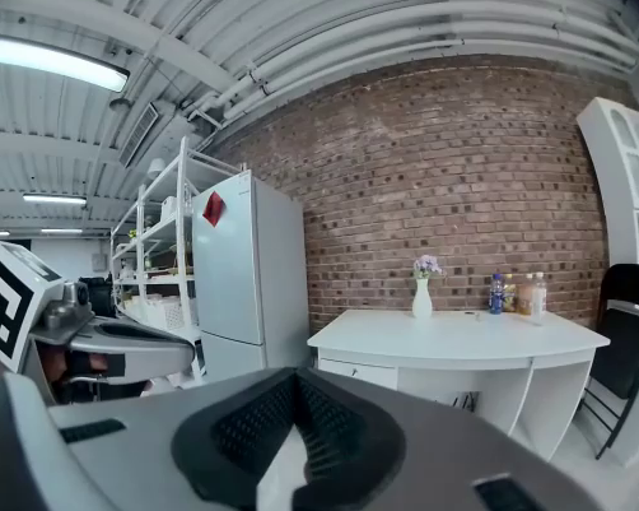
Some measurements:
The surface at (304, 298) lies at a distance from the surface at (372, 244) of about 2 ft.
The estimated depth of the surface at (209, 172) from the camera is 5 ft.
Relative to the camera, the surface at (439, 210) sits at a depth of 3 ft.
